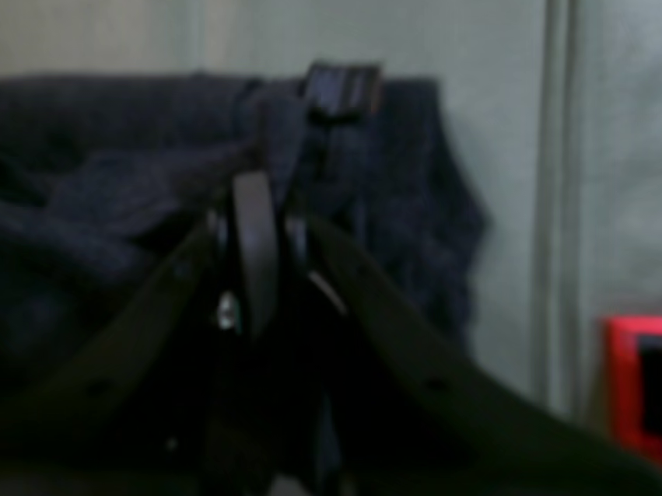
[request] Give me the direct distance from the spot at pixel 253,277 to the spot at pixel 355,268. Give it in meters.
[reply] ~0.026 m
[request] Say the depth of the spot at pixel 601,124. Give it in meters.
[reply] Around 0.157 m.
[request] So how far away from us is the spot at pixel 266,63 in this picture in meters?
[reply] 0.162 m or so.
